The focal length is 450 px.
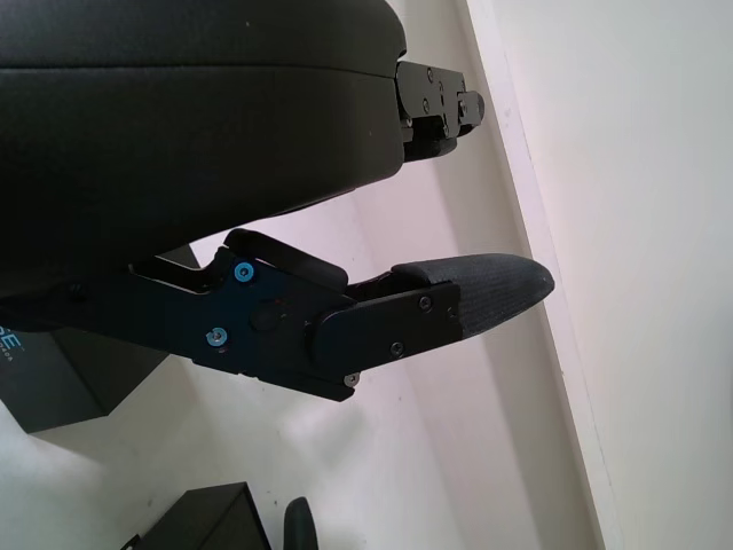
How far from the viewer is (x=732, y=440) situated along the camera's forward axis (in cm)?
46.4

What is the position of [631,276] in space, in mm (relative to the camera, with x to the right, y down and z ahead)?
(262, 6, 439)

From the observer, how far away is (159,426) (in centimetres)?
22.2

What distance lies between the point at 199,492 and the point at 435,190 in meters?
0.33

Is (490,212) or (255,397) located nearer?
(255,397)

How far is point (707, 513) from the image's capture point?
0.49 m

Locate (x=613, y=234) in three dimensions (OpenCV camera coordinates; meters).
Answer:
(0.240, -0.035, 0.431)

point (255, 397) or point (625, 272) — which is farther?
point (625, 272)

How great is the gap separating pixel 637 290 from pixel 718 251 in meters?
0.08

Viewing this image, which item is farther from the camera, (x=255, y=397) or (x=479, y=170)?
(x=479, y=170)

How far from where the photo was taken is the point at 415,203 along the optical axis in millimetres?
458

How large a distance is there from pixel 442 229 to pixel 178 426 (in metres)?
0.31

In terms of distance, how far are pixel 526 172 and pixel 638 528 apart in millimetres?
433

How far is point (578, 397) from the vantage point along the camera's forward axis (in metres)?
0.45

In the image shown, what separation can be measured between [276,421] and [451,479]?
1.093 feet

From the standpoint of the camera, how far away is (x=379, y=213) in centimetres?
46.8

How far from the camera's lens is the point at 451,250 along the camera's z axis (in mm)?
464

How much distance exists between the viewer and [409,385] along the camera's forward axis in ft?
1.73

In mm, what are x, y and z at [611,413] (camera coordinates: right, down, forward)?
(264, 153, 479)

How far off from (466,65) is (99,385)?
0.40m

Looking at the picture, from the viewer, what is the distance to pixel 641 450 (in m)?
0.48
